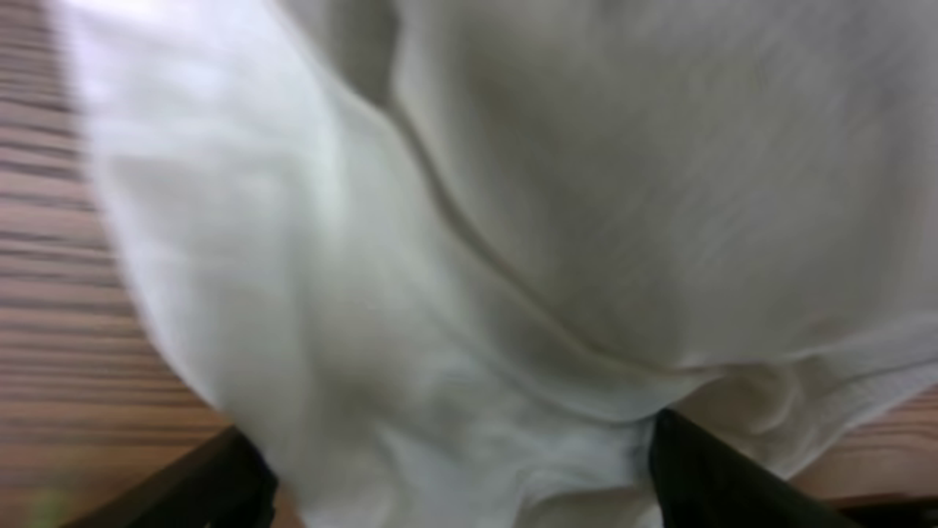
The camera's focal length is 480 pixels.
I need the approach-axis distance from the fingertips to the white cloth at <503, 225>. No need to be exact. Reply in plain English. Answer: About 3 centimeters.
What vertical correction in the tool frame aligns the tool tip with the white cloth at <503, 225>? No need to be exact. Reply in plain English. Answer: Should be 3 centimeters up.
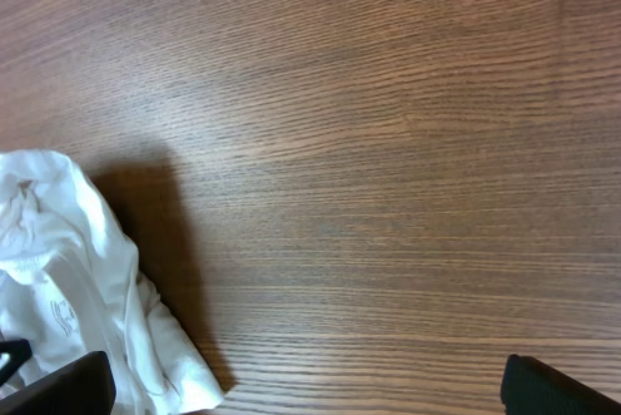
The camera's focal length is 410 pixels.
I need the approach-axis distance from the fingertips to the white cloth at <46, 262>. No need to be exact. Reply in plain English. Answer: About 14 centimeters.
